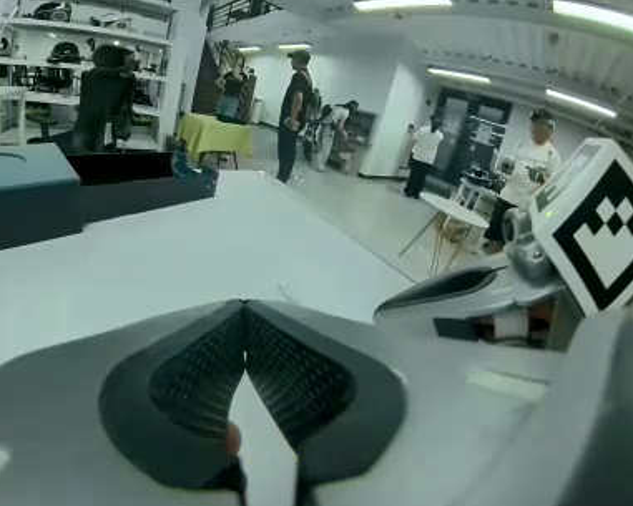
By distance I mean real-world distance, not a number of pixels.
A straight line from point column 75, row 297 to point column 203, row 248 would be six inches long.
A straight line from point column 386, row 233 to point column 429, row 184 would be one hundred sixty-nine inches long.
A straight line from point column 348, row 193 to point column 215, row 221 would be one hundred forty-two inches long.
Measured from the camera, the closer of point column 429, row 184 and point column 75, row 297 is point column 75, row 297.
